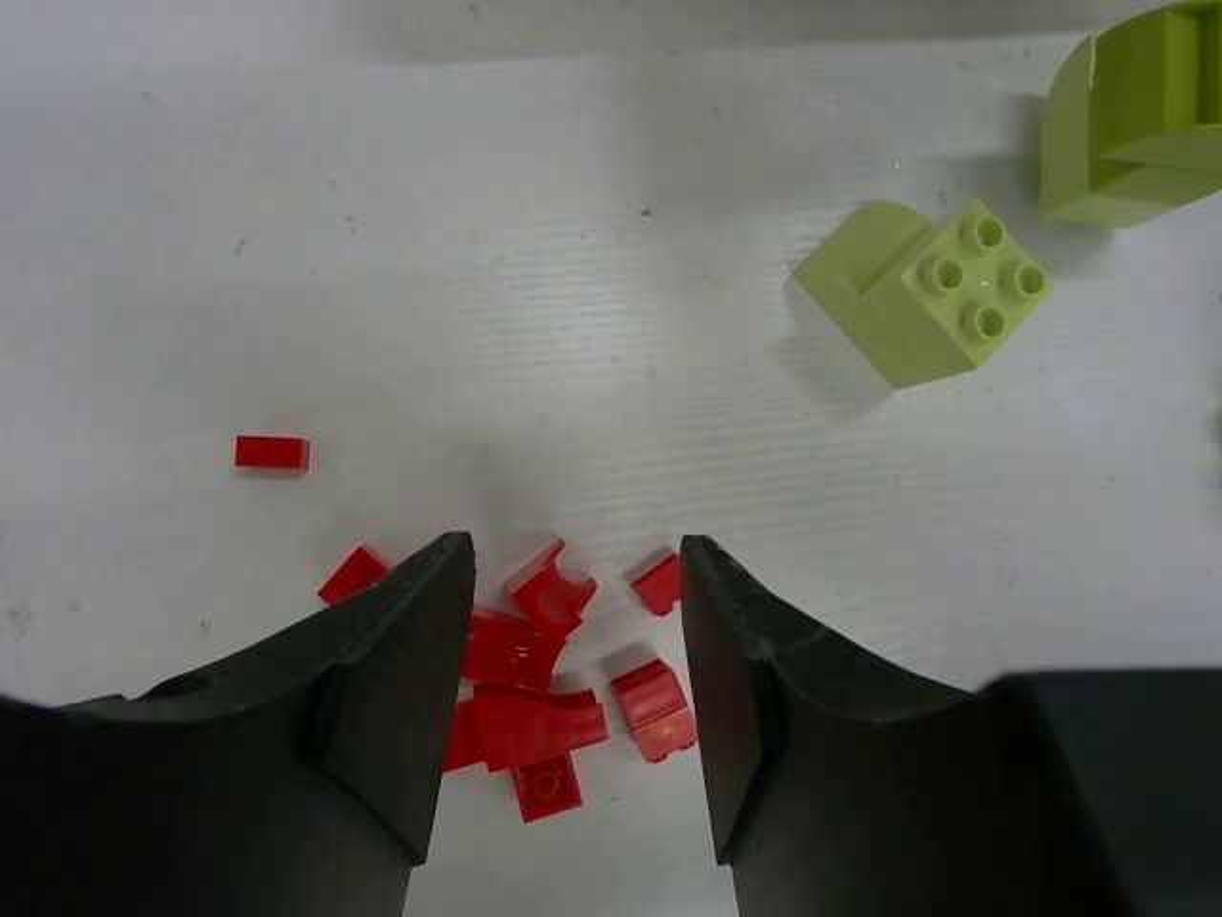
**Question:** Determine whether the yellow-green brick at (927, 297) is wider than 10 cm.
**Answer:** No

**Question:** The small red lego at (545, 784) from the yellow-green brick at (927, 297), distance in cm? No need to be exact.
**Answer:** Looks like 16 cm.

